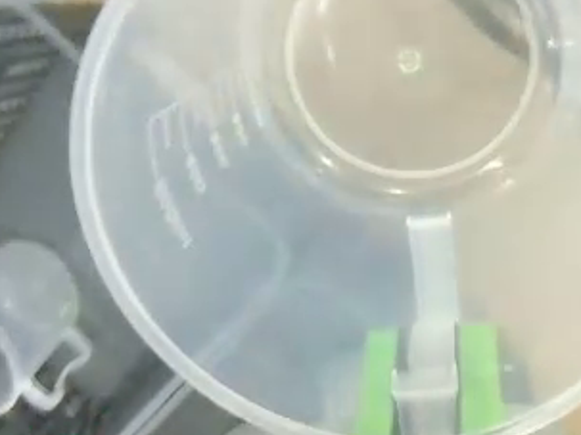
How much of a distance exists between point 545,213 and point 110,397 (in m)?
0.503

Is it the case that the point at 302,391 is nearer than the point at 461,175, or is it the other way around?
the point at 302,391

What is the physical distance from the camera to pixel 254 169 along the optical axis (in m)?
0.156

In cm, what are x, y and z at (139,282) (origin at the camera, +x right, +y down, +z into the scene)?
(-2.5, 1.1, 11.1)

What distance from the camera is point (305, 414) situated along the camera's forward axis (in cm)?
10.9

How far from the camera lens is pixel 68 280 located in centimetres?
53.3

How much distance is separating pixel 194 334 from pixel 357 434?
0.104 ft

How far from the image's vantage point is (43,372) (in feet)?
1.622

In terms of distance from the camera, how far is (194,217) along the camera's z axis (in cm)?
13.1

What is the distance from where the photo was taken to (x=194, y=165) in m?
0.134

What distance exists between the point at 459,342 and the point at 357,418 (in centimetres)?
2.5

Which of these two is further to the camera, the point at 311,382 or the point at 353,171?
the point at 353,171

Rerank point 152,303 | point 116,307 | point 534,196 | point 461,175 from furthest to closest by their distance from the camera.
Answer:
point 116,307, point 461,175, point 534,196, point 152,303

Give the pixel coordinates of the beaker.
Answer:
(405, 96)

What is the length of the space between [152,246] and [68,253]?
445 mm

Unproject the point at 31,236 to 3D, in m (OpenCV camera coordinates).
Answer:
(-0.209, 0.017, 0.536)

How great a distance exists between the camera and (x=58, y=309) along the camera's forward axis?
1.675 feet

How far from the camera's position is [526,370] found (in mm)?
109
